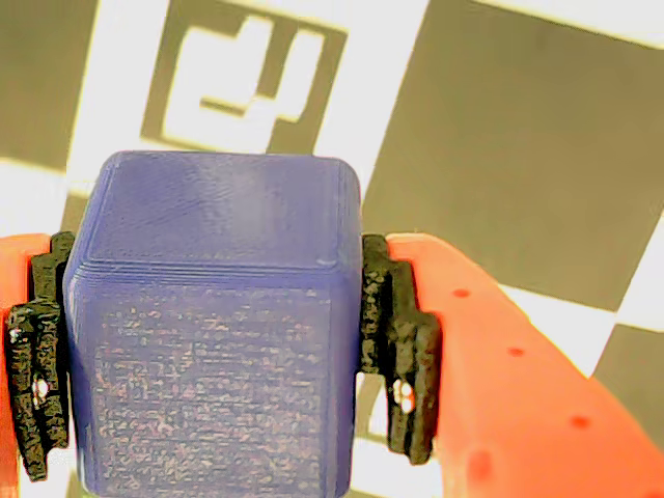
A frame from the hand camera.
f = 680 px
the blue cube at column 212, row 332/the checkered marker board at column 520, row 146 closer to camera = the blue cube
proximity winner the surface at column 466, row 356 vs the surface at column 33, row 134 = the surface at column 466, row 356
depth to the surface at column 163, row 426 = 110 millimetres
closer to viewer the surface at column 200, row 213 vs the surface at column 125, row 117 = the surface at column 200, row 213
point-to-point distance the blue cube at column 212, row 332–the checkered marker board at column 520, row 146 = 193 millimetres
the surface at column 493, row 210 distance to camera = 280 millimetres
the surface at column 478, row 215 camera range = 281 millimetres
